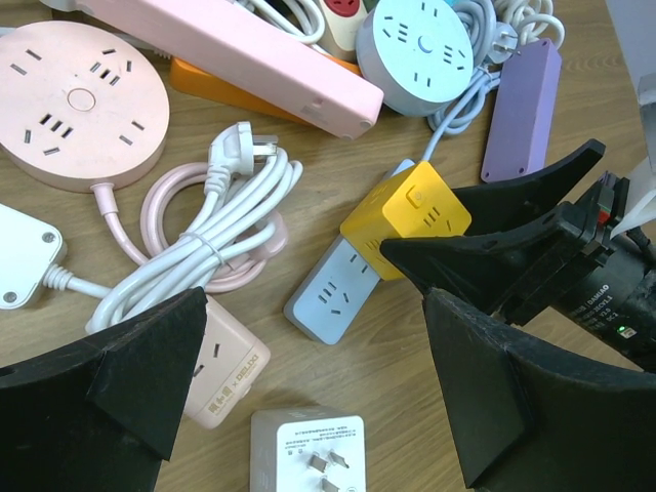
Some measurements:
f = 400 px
> need to line the fingers up with the purple strip at [523, 108], which way, left or right?
Right!
> is the gripper right of the pink adapter at [223, 367]
Yes or no?
yes
> Which way must you shift to be aligned with the long pink strip at [256, 56]: left or right?
Left, that's it.
> The round pink socket at [77, 103] or the grey-blue socket block: which one is nearer the fingertips?
That would be the grey-blue socket block.
> After a 63 centimeters push forward along its pointing axis, is the end effector still shy of the purple strip at [523, 108]? Yes or no?
no
> The white cube plug adapter at [305, 453] — depth?
About 23.7 centimeters from the camera.
> left shift needed to align gripper with the round blue socket at [420, 51]? Yes or no?
no
